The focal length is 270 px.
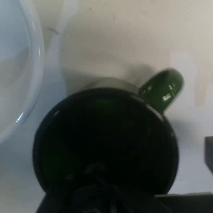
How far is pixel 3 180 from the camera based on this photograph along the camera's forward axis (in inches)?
10.12

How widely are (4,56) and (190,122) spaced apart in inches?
6.51

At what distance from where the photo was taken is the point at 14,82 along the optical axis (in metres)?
0.223

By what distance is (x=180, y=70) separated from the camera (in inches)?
8.75

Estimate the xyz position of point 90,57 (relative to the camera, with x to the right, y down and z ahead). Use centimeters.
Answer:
(-1.3, -4.0, 22.2)

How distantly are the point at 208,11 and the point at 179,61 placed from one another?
4.3 centimetres

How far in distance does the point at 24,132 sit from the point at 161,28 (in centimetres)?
14.8

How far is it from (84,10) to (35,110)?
9.4cm

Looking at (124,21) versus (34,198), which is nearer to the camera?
(124,21)

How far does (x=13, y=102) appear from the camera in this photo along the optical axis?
221 millimetres

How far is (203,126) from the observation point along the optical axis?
234 mm

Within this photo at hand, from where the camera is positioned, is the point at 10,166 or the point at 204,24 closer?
the point at 204,24

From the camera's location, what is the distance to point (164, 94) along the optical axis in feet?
0.616

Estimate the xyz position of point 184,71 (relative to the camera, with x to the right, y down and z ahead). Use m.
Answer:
(0.065, -0.029, 0.222)

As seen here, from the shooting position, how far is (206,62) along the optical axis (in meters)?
0.220

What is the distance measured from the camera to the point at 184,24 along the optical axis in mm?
212

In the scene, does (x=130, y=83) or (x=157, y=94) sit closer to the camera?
(x=157, y=94)

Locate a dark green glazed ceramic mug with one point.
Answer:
[107, 142]
